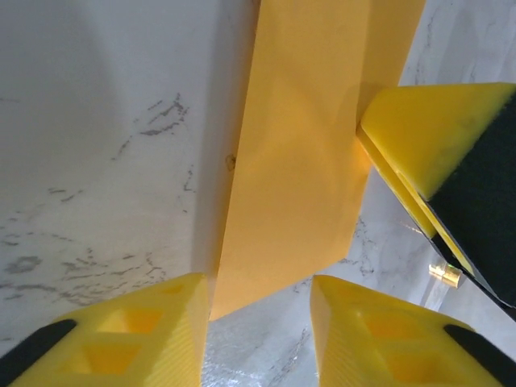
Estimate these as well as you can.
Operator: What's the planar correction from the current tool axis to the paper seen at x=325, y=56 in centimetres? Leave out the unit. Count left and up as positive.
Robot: [-2, 6]
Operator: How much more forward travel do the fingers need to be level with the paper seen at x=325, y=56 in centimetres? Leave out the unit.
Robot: 5
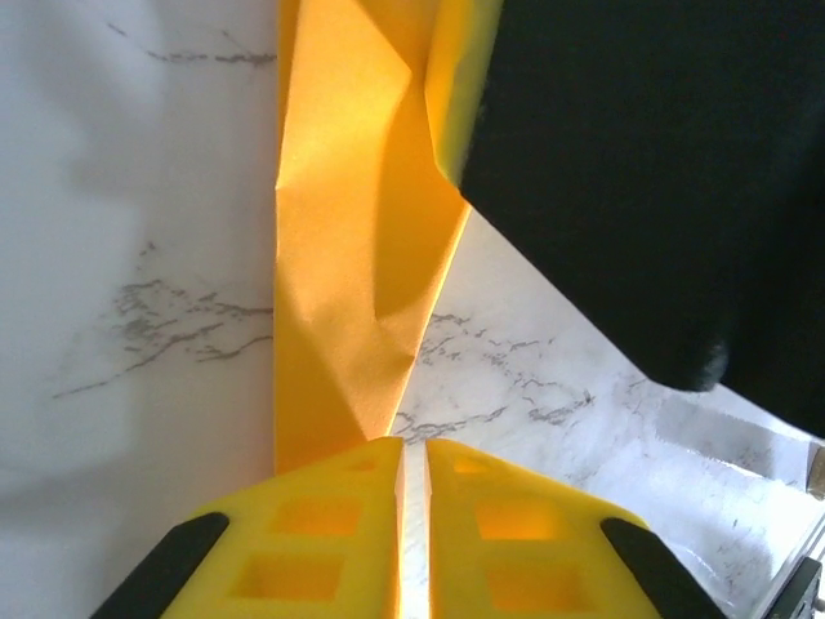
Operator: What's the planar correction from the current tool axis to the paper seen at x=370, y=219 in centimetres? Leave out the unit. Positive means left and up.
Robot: [1, 4]
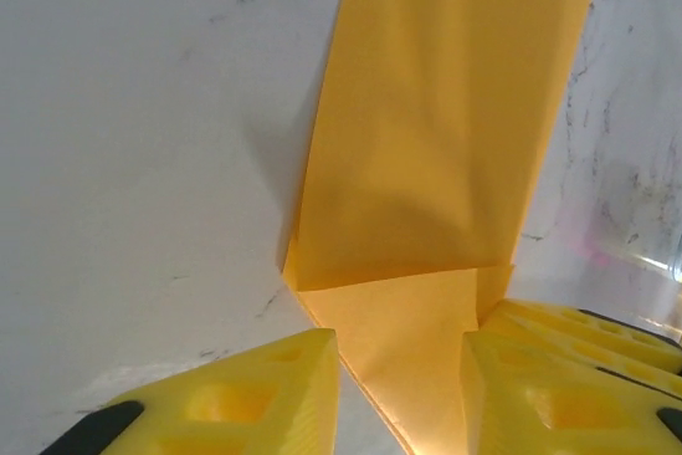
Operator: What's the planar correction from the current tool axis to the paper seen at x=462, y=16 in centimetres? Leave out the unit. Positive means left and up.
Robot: [-2, 5]
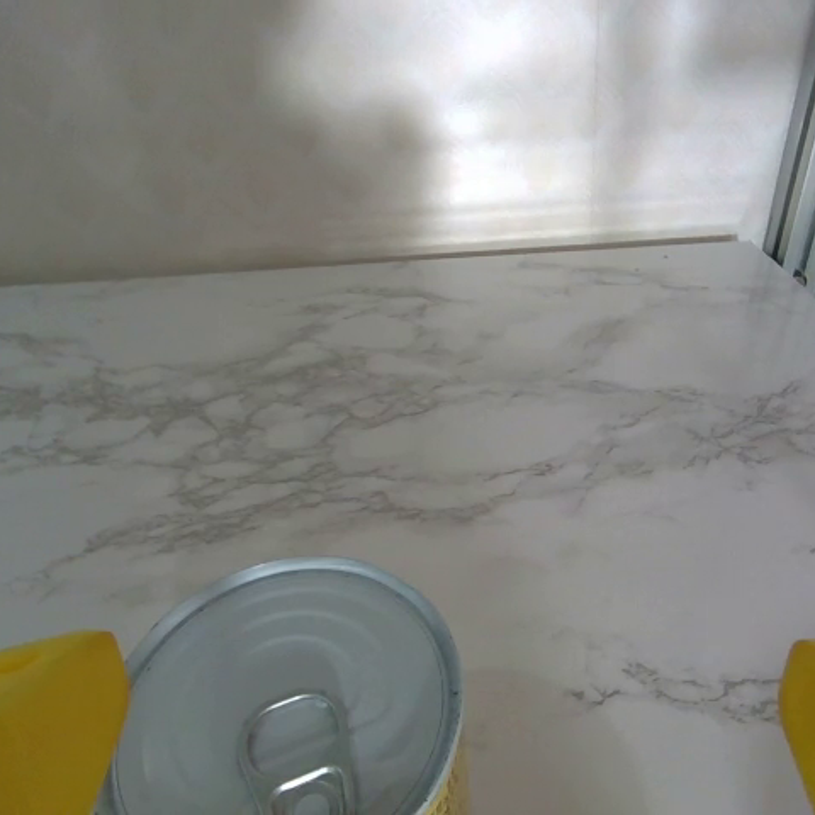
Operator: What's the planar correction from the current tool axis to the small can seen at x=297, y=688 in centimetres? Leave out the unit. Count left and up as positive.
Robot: [3, -4]
